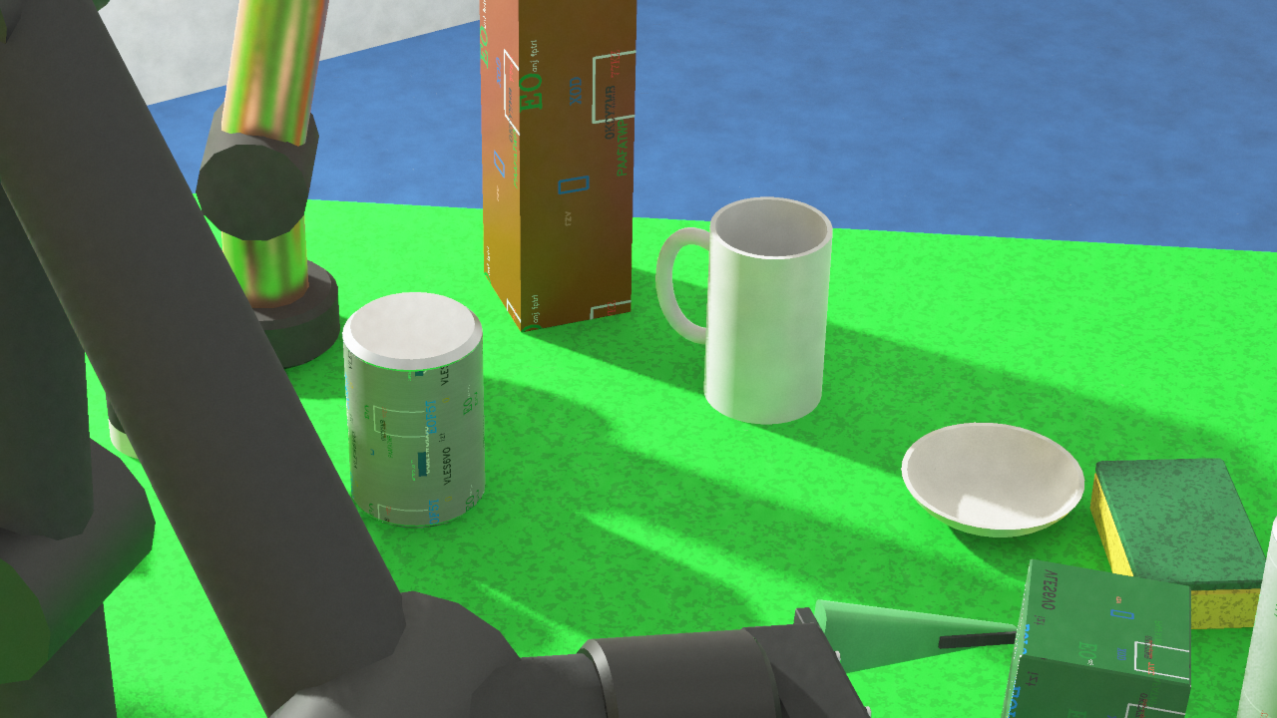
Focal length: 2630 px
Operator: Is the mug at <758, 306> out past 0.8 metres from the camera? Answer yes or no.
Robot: yes
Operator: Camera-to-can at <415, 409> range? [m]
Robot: 1.38 metres
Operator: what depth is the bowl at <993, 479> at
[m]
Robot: 1.47 metres
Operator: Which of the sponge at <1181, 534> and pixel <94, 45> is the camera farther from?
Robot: the sponge at <1181, 534>
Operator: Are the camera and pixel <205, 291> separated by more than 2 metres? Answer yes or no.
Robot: no
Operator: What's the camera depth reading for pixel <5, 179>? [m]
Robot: 0.93 metres
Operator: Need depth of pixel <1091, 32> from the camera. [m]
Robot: 4.09 metres
